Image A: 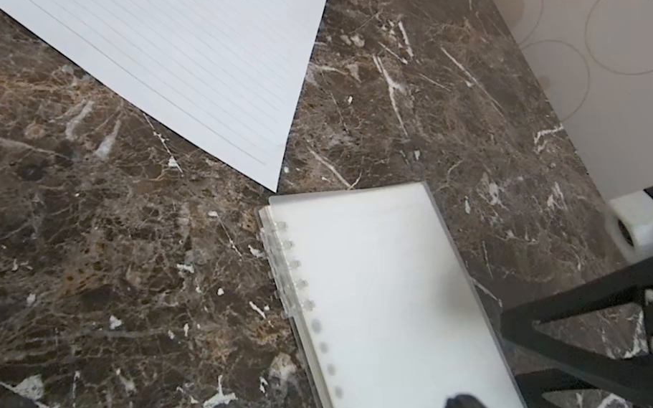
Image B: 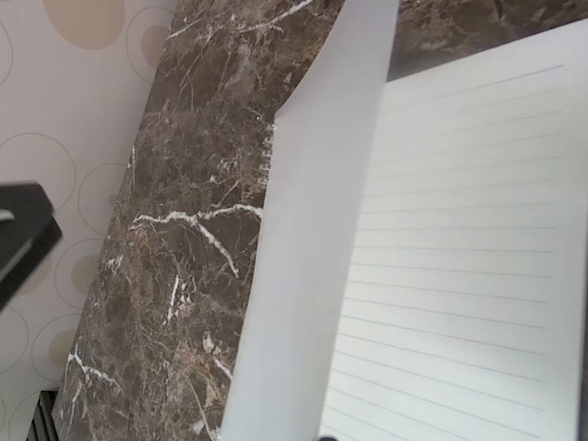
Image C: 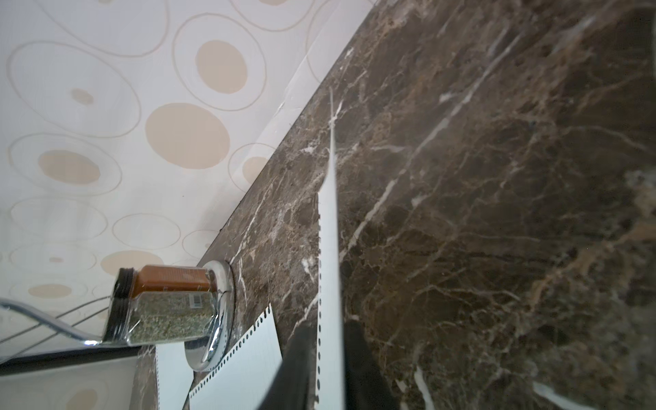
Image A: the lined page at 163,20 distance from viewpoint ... 26 cm
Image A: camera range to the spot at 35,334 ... 16 cm
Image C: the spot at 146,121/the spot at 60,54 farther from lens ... the spot at 146,121
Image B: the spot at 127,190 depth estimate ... 50 cm
